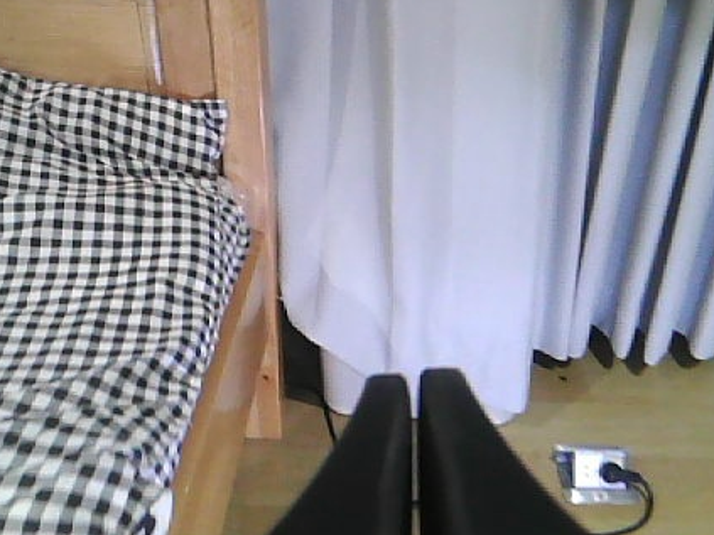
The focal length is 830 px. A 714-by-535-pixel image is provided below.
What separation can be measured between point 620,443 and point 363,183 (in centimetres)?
62.7

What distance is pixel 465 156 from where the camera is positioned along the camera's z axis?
1.18m

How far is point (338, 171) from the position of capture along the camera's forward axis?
121.1cm

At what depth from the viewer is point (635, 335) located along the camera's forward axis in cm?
156.1

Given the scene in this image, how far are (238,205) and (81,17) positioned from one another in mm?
303

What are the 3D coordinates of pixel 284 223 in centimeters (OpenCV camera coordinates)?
(-10.6, -6.5, 123.1)

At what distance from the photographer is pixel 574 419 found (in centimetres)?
144.1

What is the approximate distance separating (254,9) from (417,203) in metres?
0.35

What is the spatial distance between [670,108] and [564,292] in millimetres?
360

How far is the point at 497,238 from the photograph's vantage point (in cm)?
124.0

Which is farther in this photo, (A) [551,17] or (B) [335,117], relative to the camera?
(B) [335,117]

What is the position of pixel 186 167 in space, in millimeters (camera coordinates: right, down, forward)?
(-220, -129, 1090)

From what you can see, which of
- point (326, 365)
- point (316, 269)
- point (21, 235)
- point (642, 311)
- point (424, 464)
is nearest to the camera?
point (424, 464)

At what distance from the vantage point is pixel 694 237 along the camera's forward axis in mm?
1370

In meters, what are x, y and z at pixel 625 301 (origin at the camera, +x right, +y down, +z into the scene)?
(0.475, 0.060, 1.463)

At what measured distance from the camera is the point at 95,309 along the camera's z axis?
31.42 inches

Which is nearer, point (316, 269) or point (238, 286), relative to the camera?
point (238, 286)

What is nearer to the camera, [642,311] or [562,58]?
[562,58]

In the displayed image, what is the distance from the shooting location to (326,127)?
121.8 centimetres

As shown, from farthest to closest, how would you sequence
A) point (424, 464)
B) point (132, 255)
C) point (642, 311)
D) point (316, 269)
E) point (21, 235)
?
1. point (642, 311)
2. point (316, 269)
3. point (21, 235)
4. point (132, 255)
5. point (424, 464)

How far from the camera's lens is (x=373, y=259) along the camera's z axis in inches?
48.60

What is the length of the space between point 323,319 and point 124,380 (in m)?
0.53

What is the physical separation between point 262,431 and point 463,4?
746 mm
